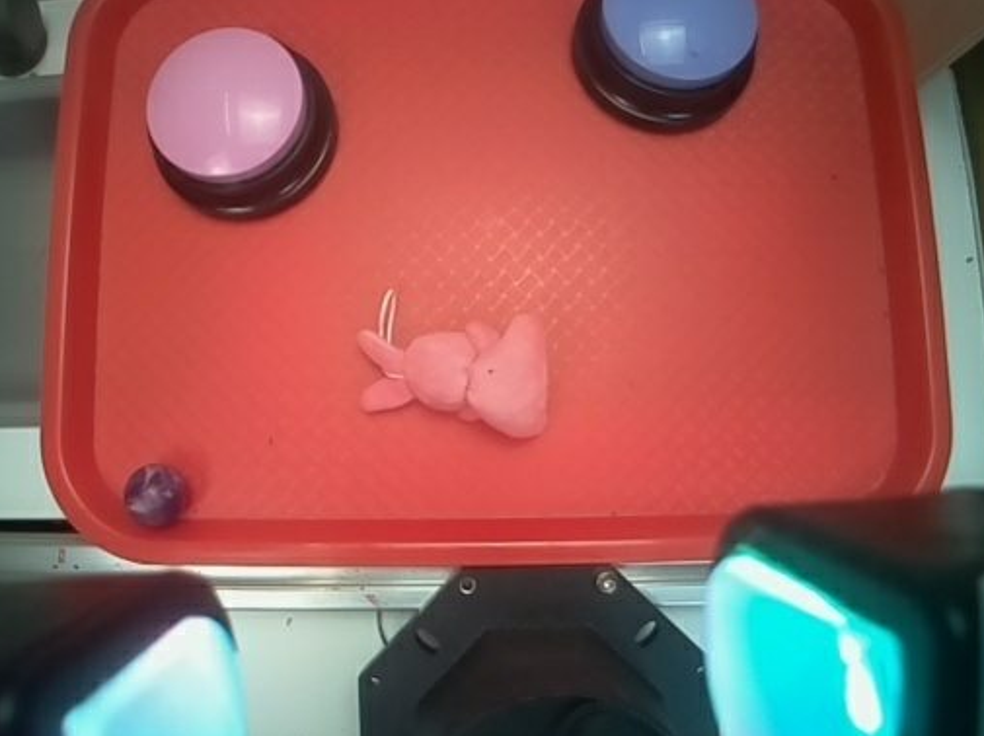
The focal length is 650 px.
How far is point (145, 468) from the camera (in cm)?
27.1
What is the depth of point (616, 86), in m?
0.290
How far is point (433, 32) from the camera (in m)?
0.306
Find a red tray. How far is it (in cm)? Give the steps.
Pixel: (710, 392)
Endpoints: (51, 246), (934, 246)
Size in the image = 934 − 51 = 883 px
Physical size ≈ 40.5 cm
Depth = focal length × physical size ÷ size in the image = 650 × 40.5 ÷ 883 = 29.8 cm
